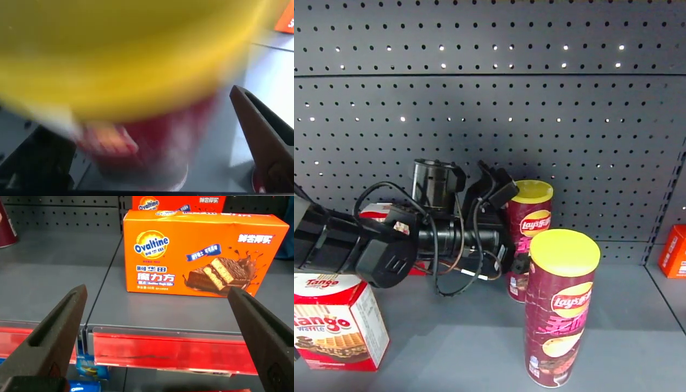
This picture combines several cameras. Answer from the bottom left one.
Input: check: width of the orange box at pixel (x=203, y=252) < 20 cm?
Output: yes
Input: Looking at this picture, how long is the orange box at pixel (x=203, y=252)? Tell me briefly.
Output: 18.8 cm or so.
